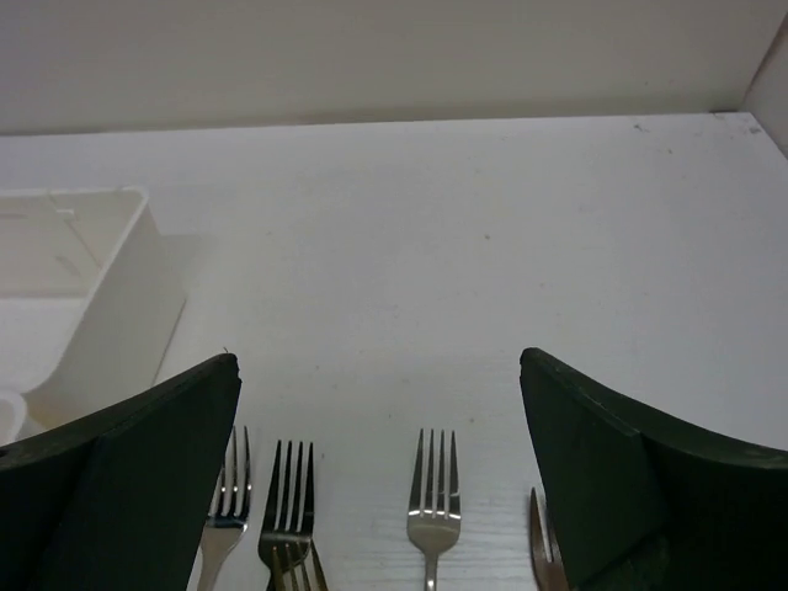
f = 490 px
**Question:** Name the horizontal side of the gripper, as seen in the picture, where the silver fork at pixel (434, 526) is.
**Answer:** Right.

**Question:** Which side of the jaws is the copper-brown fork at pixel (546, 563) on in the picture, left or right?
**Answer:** Right.

